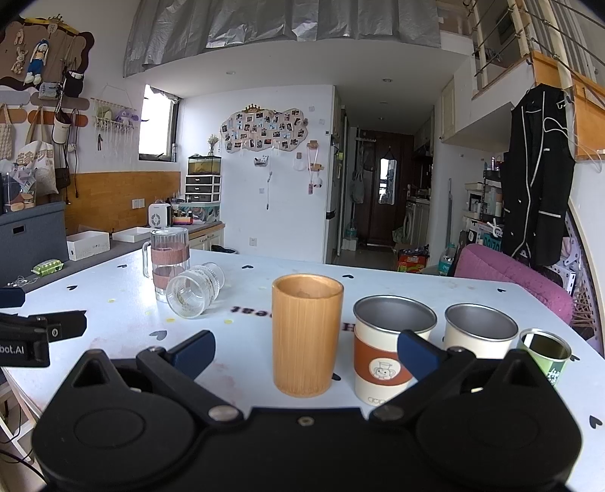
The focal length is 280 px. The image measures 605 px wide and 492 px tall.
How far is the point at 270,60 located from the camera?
170.1cm

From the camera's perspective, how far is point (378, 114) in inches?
120.81

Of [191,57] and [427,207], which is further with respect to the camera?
[427,207]

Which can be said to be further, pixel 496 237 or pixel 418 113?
pixel 418 113

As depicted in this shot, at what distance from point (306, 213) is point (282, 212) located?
226mm

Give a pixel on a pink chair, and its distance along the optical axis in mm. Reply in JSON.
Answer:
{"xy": [514, 274], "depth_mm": 718}

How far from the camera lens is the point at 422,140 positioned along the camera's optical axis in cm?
330.7

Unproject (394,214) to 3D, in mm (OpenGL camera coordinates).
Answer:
(1348, 767, -4255)

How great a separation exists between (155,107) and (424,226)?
309.1 cm

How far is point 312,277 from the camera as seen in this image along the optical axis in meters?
0.291

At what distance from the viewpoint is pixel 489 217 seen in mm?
1348

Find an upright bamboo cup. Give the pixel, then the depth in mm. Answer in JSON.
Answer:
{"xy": [306, 335], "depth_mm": 243}

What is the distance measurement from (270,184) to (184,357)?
2.591 meters

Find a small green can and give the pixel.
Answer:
[546,355]

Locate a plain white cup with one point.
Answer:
(479, 331)

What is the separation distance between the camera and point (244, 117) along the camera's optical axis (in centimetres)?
243.1

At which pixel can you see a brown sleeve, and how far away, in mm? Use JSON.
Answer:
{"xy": [368, 361], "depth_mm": 239}

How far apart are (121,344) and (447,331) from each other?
39.5 cm

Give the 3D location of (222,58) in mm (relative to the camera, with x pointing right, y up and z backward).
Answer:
(-640, 1510, -1614)

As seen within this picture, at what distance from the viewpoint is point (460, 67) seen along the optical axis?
4.464ft

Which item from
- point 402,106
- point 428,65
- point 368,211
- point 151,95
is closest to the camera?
point 428,65

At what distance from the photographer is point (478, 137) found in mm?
1593
